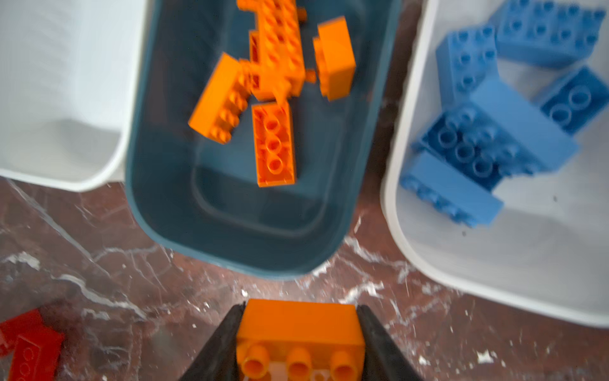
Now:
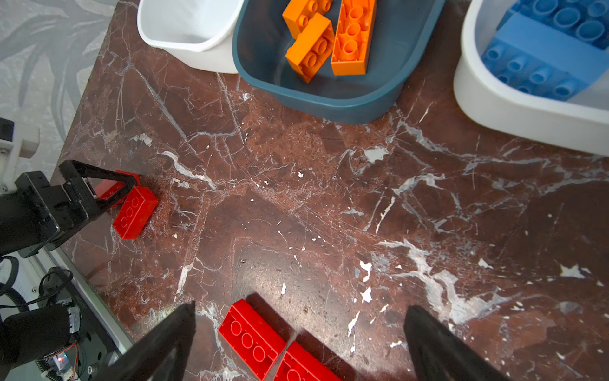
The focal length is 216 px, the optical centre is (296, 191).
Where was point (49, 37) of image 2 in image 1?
out of view
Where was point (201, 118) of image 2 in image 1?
[106, 231]
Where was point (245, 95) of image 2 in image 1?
hidden
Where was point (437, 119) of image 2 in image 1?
[369, 228]
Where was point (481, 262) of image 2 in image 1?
[420, 359]
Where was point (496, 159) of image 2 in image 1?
hidden
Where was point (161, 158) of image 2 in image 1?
[61, 284]
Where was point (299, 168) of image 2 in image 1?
[241, 286]
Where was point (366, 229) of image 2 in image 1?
hidden
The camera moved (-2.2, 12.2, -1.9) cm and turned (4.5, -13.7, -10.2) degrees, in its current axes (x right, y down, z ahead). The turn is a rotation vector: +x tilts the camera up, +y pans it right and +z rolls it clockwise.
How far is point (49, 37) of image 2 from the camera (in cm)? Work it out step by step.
Same point in image 1: out of view, so can't triangulate
Estimated depth ≈ 41.3 cm
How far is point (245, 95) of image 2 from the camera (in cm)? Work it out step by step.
Same point in image 1: hidden, so can't triangulate
Estimated depth ≈ 27.2 cm
